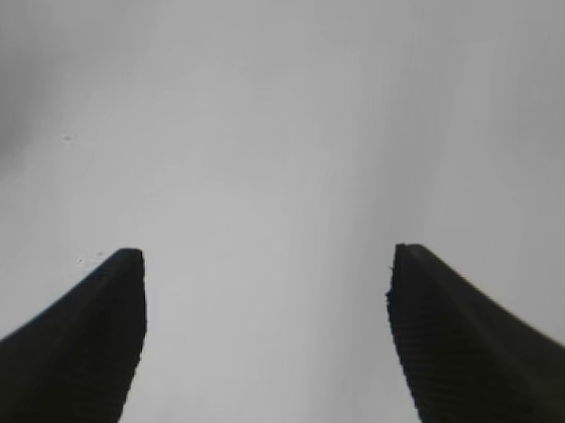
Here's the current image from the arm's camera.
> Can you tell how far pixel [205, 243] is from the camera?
I'd say 33.7 cm.
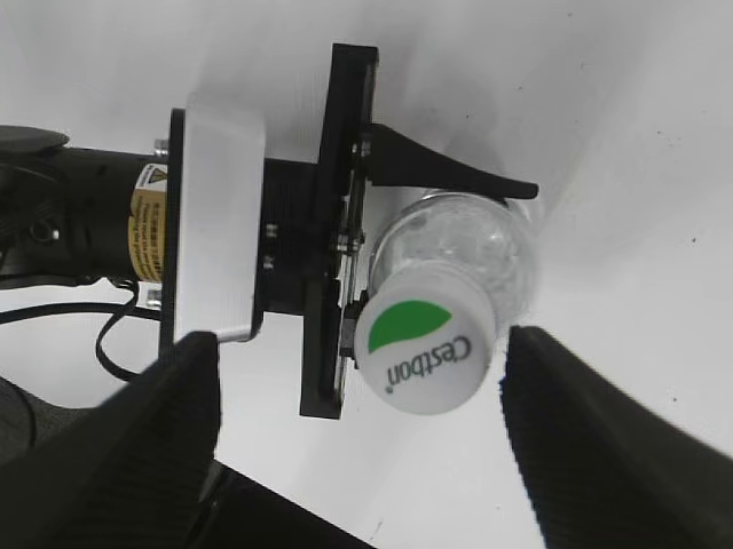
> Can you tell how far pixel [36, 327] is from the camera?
I'd say 35.7 cm.
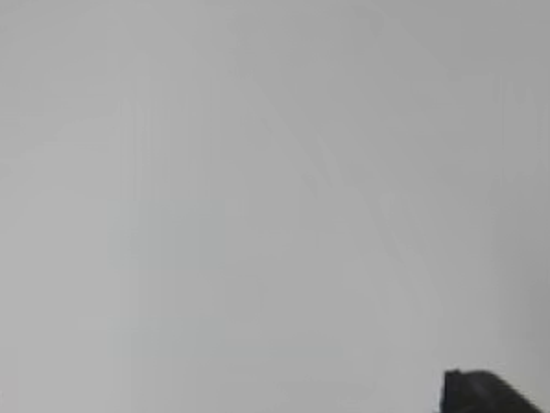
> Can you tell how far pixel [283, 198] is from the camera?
I'd say 44.8 cm.
